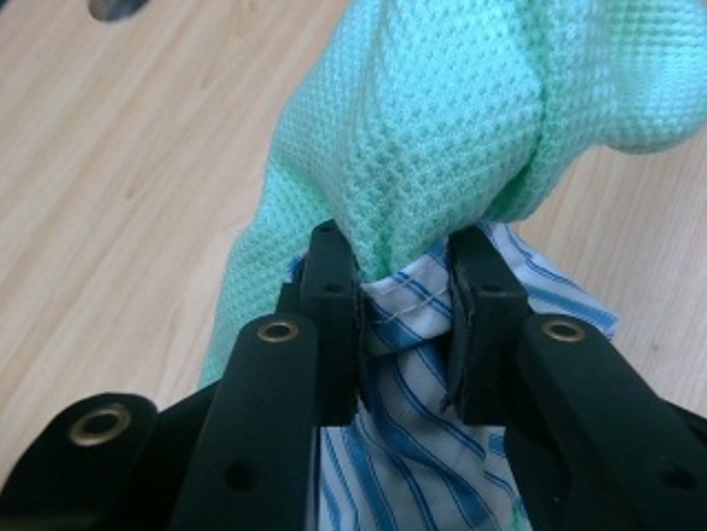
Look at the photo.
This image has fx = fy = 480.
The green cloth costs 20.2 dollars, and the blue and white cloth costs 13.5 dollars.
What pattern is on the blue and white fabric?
Stripes
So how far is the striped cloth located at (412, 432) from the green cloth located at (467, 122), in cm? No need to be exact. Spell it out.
six centimetres
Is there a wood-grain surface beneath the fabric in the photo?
Yes, a light wood-grain surface is visible beneath the fabric.
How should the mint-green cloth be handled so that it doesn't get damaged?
Grip it gently but securely and lift it slowly, so the fabric doesn't snag or stretch.
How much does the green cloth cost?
20.2 dollars
